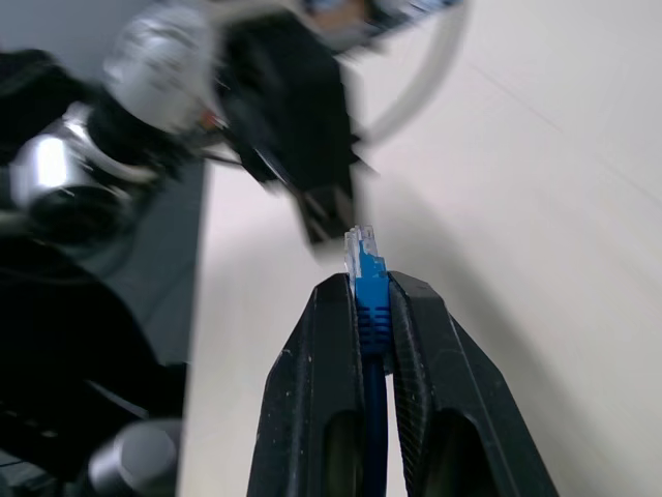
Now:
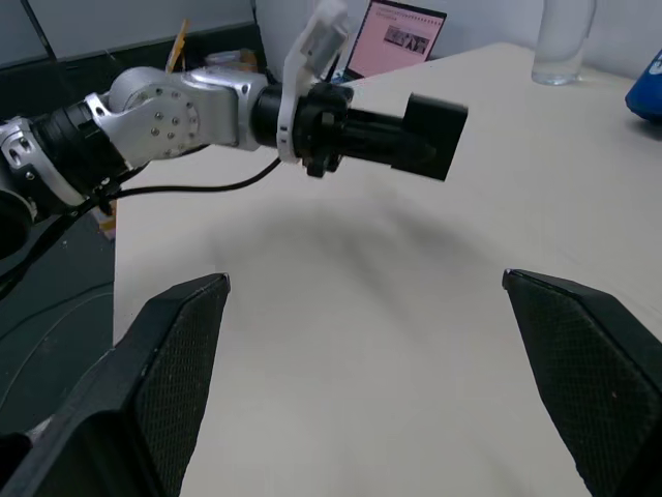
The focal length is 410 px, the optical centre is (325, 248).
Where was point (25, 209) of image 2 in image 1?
[111, 194]
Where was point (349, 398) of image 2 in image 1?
hidden
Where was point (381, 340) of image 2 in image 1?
hidden
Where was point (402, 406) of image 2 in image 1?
hidden
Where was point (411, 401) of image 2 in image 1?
hidden
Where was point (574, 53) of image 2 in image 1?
out of view
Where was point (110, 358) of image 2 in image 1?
on the gripper
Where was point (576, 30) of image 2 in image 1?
out of view
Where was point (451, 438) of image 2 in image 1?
hidden
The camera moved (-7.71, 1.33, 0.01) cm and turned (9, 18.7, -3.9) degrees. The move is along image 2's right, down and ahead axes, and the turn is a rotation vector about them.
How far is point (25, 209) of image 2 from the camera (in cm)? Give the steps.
In image 1: (111, 194)
Lens distortion: small
Corrected for the turn = (111, 194) rotated by (-9, -18.7, 3.9) degrees = (-95, 230)
Disparity in x = -95 − 25 = -120 px
Pixels from centre = -95 − 325 = -420 px
Depth = (focal length × move right − pixels from centre × move ahead) ÷ disparity = (410 × (-7.71) − (-420) × 0.01) ÷ (-120) = (-3161.1 − (-4.2)) ÷ (-120) = -3156.9 ÷ (-120) = 26.3 cm
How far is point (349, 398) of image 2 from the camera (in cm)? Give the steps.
In image 1: hidden, so can't triangulate
Depth by eye ≈ 25.2 cm
